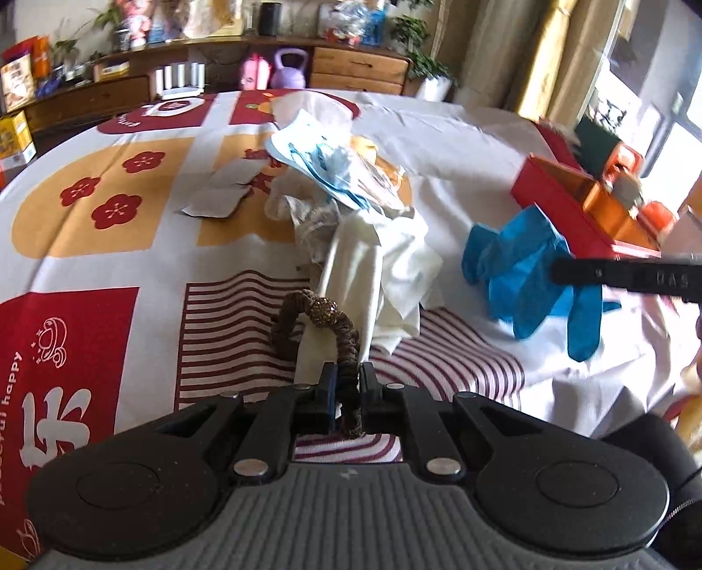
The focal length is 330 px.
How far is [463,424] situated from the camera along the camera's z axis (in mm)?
79

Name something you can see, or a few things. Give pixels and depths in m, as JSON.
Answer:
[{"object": "brown scrunchie", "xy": [325, 325], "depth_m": 0.156}]

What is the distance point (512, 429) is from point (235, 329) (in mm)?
160

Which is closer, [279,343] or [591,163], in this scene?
[279,343]

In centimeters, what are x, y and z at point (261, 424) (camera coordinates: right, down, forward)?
(-2.1, 3.3, 7.5)

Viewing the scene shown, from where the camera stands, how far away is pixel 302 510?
4.7cm

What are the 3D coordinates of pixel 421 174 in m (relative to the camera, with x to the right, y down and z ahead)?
(0.090, -0.143, 0.374)

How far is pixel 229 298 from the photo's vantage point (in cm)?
20.2

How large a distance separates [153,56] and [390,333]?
187.5cm

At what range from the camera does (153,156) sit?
0.314 metres

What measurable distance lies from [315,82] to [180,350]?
1.661 m

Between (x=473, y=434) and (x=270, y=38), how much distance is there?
1880 millimetres

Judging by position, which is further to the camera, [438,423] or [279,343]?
[279,343]

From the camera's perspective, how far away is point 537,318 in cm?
19.8

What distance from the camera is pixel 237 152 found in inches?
13.38

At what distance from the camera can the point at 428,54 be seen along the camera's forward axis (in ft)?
4.859

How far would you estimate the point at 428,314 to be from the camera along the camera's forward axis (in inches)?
8.79

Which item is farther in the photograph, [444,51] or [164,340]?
[444,51]
